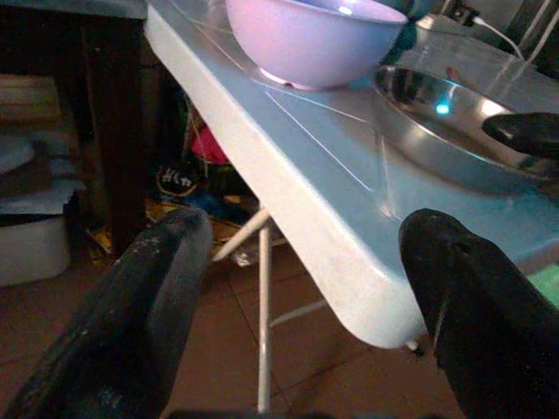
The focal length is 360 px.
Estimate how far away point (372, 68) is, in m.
0.269
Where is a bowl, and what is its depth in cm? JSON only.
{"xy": [307, 44], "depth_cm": 23.8}
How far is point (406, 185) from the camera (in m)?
0.216
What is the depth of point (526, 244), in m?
0.200
